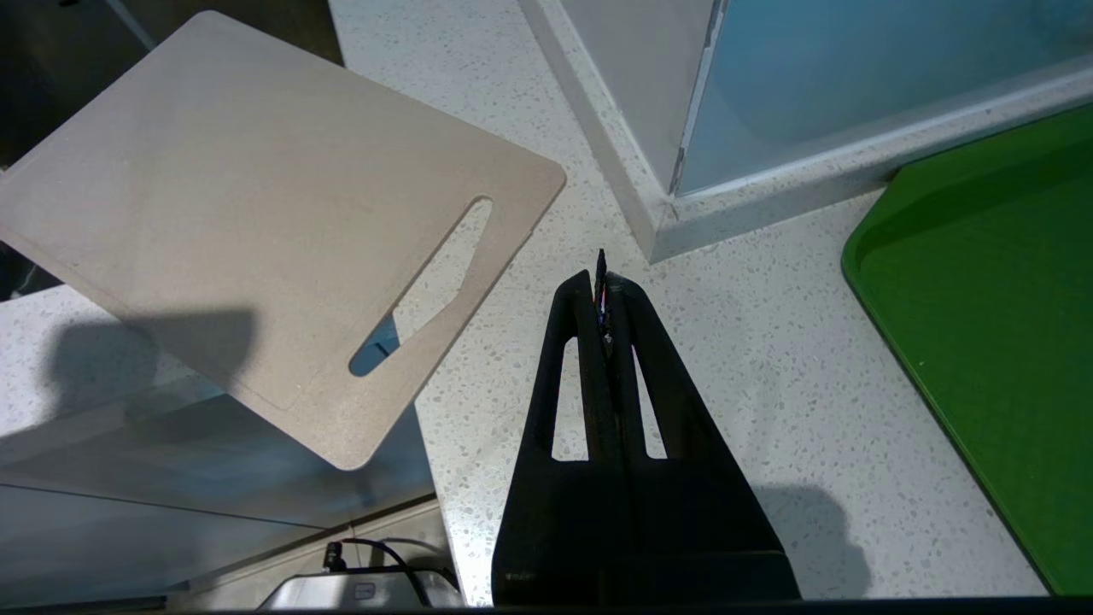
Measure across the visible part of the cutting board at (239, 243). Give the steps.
Actual size ~ 24.5 cm
Edges: (168, 350), (354, 74)
Apparent size = sqrt((354 - 168)**2 + (350 - 74)**2) = 333 px
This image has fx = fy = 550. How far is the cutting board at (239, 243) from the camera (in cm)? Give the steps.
Depth = focal length * actual size / apparent size = 550 * 24.5 / 333 = 40.5 cm
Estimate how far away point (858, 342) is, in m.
0.331
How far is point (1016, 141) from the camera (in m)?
0.341
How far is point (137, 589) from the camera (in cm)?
98.6
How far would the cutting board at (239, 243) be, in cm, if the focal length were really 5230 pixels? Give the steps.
Depth = focal length * actual size / apparent size = 5230 * 24.5 / 333 = 384.8 cm
